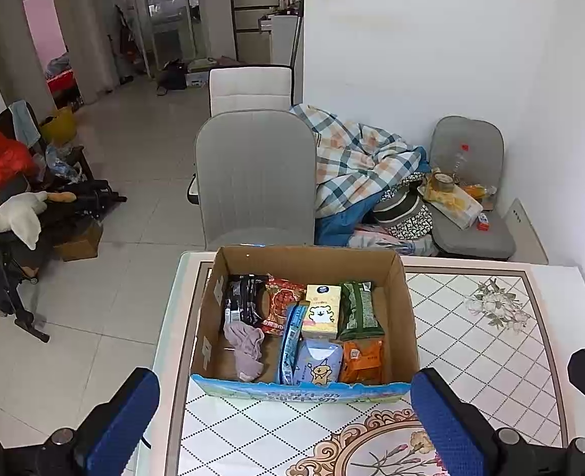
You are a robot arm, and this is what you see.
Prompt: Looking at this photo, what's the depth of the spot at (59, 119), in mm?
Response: around 2397 mm

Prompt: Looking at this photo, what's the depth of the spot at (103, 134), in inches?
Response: around 103.9 in

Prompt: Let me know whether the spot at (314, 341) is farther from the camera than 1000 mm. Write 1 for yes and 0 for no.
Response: 0

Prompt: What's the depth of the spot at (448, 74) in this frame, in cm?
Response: around 100.5 cm

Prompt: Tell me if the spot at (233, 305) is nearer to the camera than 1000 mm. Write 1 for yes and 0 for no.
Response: 1

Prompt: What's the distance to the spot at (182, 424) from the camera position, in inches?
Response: around 16.8 in

